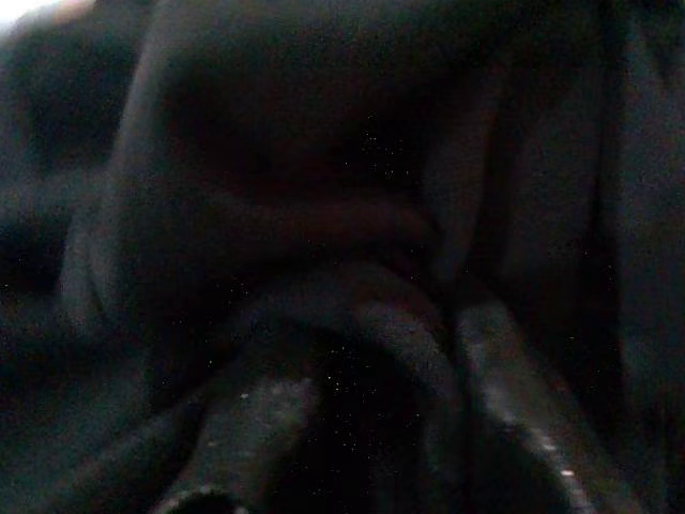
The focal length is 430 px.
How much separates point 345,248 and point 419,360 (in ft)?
0.07

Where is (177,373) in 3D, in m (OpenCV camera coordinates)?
(-0.027, 0.020, 0.071)

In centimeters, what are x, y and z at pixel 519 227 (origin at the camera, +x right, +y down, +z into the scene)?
(3.6, -0.5, 8.8)

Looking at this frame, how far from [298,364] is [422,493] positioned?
0.03 metres

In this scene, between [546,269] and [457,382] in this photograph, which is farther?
[546,269]

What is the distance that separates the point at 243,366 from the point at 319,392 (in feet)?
0.04

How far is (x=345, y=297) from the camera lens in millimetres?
66

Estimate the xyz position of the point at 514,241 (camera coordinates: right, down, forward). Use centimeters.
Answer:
(3.5, -0.2, 8.8)

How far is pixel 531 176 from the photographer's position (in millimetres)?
87

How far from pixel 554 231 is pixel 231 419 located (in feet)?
0.24

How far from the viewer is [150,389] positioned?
72 mm

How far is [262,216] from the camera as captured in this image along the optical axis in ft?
0.21

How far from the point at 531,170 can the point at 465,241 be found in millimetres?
21

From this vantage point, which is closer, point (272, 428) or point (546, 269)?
point (272, 428)

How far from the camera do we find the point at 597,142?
88 millimetres

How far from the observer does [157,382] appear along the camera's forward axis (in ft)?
0.23

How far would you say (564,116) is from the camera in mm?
86

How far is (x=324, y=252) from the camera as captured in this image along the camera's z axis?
0.07m

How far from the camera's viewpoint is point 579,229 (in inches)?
3.60

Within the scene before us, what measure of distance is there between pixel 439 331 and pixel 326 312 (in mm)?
18
